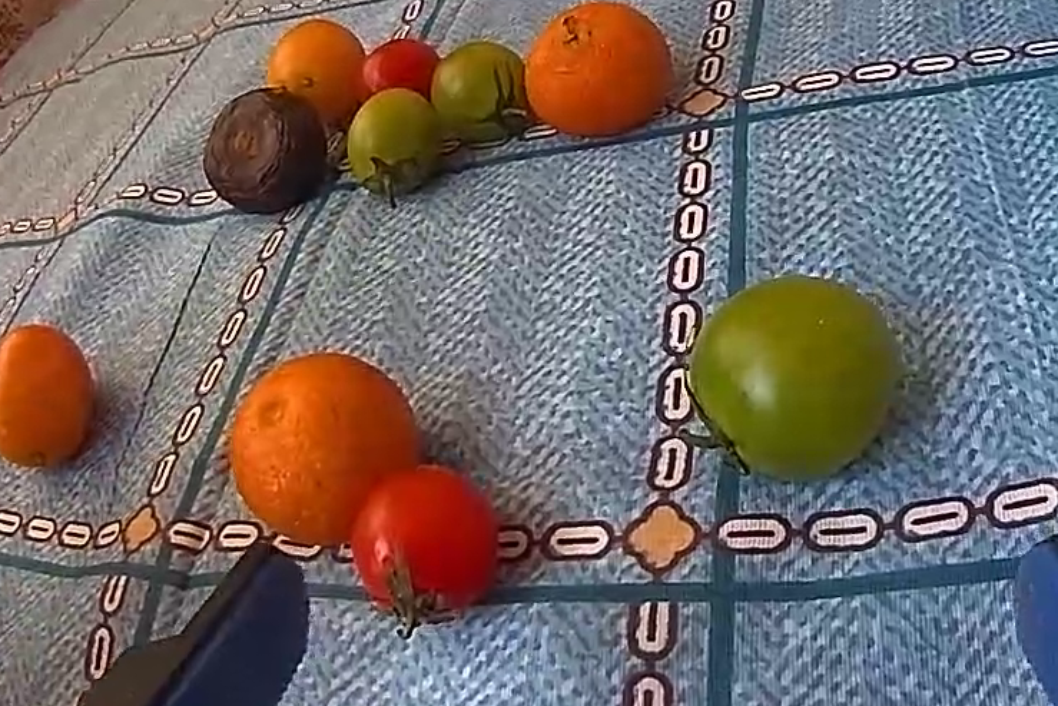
If the green fruit @ (799, 363) and the red tomato @ (425, 524) swapped places, which one would move leftward in the picture, the red tomato @ (425, 524) or the green fruit @ (799, 363)?
=> the green fruit
Splitting the image with a vertical line between the red tomato @ (425, 524) and the green fruit @ (799, 363), is the red tomato @ (425, 524) in the left or right part?
=> left
